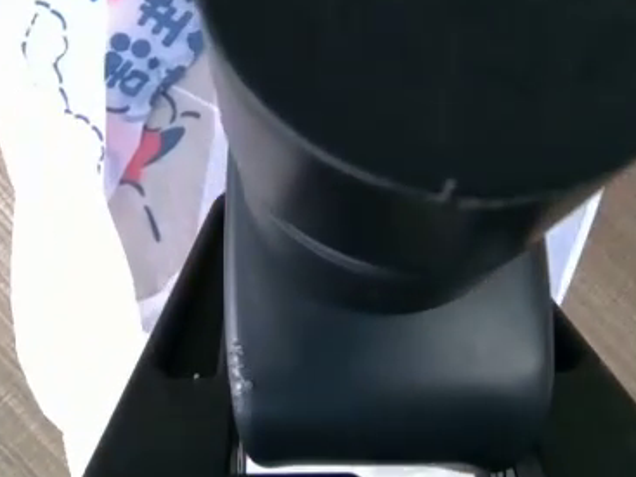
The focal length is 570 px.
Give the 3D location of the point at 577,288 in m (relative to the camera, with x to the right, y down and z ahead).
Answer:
(0.124, 0.024, 0.274)

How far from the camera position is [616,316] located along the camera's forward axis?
0.898 ft

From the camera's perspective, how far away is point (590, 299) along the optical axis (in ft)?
0.90

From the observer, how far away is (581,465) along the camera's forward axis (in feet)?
0.25

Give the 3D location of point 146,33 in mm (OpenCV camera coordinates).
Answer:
(-80, -96, 258)

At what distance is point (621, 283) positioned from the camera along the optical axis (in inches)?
10.86

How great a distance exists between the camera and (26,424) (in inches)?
9.59

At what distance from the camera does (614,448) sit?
7.8 cm

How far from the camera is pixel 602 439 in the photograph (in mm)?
79

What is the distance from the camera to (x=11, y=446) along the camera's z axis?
0.24 metres

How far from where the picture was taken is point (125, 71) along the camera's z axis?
0.842 ft
